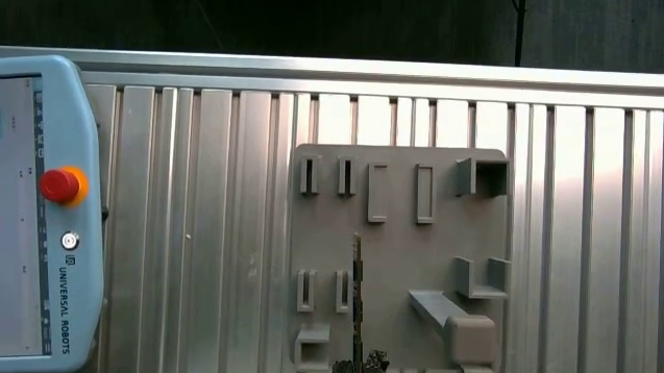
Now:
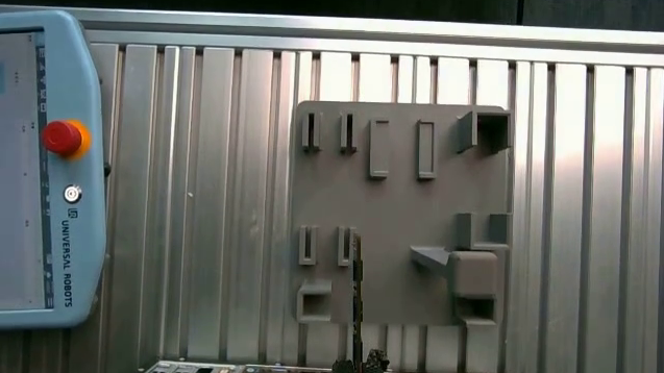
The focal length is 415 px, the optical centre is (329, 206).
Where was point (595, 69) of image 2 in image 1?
[594, 111]
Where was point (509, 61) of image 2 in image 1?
[508, 103]
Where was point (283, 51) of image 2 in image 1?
[281, 93]
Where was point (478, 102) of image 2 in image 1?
[477, 145]
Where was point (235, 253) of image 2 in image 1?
[233, 296]
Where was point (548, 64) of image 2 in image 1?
[547, 106]
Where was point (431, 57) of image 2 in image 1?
[429, 99]
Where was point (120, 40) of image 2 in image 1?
[117, 81]
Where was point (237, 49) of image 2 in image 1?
[235, 91]
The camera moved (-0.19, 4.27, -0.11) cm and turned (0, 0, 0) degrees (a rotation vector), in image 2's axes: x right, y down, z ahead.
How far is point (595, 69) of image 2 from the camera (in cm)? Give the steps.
In image 1: (594, 111)
Lens distortion: small
Corrected for the turn = (594, 111) rotated by (0, 0, 0) degrees = (594, 111)
Parallax in y = 111 - 69 = 42 px
Pixels from centre = 111 - 206 = -95 px
Depth = (focal length * move down - pixels from centre * move ahead) / parallax = (415 * 4.27 - (-95) * (-0.11)) / 42 = (1772.05 - 10.45) / 42 = 1761.6 / 42 = 41.9 cm
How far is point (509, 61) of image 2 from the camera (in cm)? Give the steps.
In image 1: (508, 103)
Lens distortion: small
Corrected for the turn = (508, 103) rotated by (0, 0, 0) degrees = (508, 103)
Parallax in y = 103 - 61 = 42 px
Pixels from centre = 103 - 206 = -103 px
Depth = (focal length * move down - pixels from centre * move ahead) / parallax = (415 * 4.27 - (-103) * (-0.11)) / 42 = (1772.05 - 11.33) / 42 = 1760.72 / 42 = 41.9 cm
